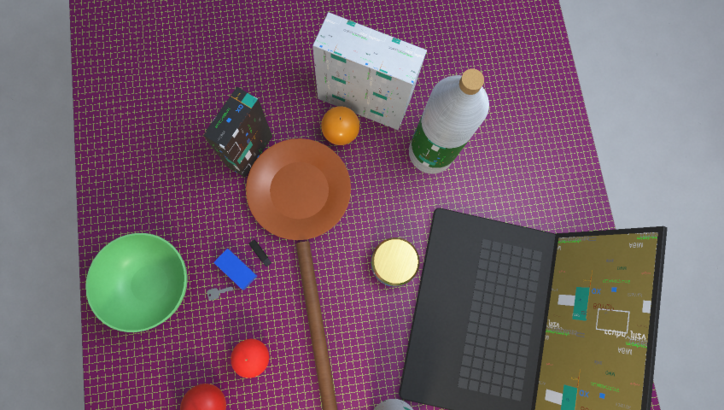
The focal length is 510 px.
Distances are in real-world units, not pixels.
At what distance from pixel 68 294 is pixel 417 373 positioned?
1.116 meters

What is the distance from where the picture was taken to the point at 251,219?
942 millimetres

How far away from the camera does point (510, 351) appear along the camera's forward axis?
0.900 meters

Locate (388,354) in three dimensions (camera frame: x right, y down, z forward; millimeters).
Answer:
(46, 263, 903)

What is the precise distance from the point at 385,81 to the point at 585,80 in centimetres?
114.3

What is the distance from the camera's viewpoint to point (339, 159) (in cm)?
95.3

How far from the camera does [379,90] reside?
854 mm

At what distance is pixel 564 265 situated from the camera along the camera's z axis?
35.71 inches

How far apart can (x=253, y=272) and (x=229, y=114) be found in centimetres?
28.6

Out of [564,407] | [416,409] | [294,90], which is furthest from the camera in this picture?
[294,90]

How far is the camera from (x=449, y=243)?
3.071 feet

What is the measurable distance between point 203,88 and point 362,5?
358 millimetres

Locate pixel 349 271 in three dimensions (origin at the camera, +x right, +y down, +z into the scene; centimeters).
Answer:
(-2.2, 12.0, 93.0)

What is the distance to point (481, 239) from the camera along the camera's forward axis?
37.01 inches

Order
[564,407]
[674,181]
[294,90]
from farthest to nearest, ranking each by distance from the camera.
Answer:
[674,181] → [294,90] → [564,407]

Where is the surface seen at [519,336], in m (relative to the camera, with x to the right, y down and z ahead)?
(0.278, 0.233, 0.907)

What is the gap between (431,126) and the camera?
0.782 m

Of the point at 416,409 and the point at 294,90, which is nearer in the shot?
the point at 416,409

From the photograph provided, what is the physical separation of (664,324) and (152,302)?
143.8 cm

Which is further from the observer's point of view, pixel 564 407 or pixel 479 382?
pixel 479 382

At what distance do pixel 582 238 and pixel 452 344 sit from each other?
290mm

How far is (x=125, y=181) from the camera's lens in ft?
3.103
